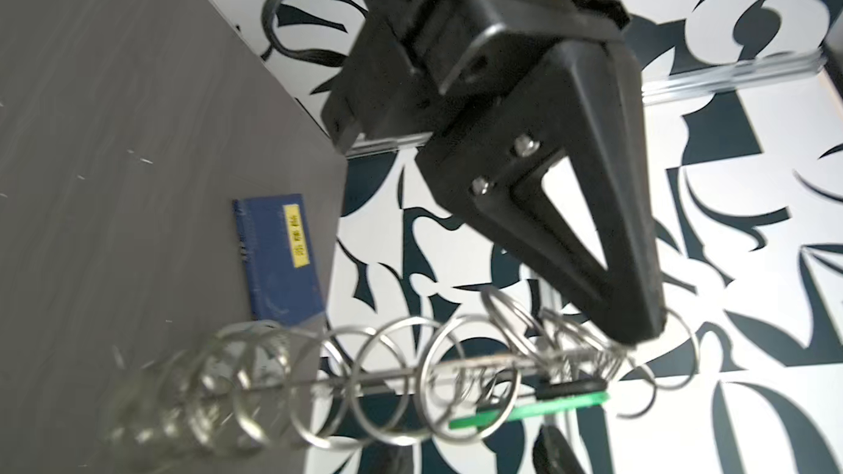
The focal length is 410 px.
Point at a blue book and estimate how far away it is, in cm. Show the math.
Location: (270, 219)
Edges: (266, 197), (291, 325)
Apparent span = sqrt((291 - 266)^2 + (325 - 197)^2) = 130 px
True span: about 18.2 cm
Distance = focal length * true span / apparent span = 410 * 18.2 / 130 = 57.4 cm
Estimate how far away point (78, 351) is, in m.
0.357
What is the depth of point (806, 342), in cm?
58.4
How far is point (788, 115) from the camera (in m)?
0.745
